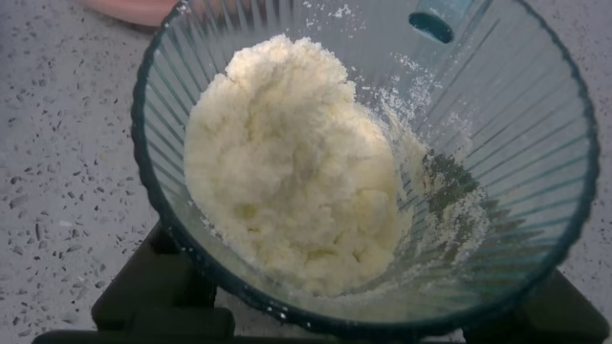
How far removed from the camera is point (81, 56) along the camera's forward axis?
0.173 metres

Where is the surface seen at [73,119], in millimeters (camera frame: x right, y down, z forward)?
(-120, -29, 160)

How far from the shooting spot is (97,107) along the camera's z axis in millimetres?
164

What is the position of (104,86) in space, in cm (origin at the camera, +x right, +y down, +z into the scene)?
(-11.0, -4.9, 17.0)

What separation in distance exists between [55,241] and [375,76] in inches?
6.28

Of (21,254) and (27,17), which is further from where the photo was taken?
(27,17)

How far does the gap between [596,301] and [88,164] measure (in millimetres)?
294

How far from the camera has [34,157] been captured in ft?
0.490

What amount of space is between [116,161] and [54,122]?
0.038 metres

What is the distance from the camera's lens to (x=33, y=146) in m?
0.151

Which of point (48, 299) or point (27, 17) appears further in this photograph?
point (27, 17)

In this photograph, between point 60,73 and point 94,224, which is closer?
point 94,224

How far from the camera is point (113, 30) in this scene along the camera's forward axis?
183 mm

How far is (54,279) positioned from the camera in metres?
0.133

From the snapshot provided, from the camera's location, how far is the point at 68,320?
0.129 metres

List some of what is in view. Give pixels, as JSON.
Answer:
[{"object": "cup", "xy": [522, 124]}, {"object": "powder", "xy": [286, 163]}]

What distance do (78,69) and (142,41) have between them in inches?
1.50

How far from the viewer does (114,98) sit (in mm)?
168
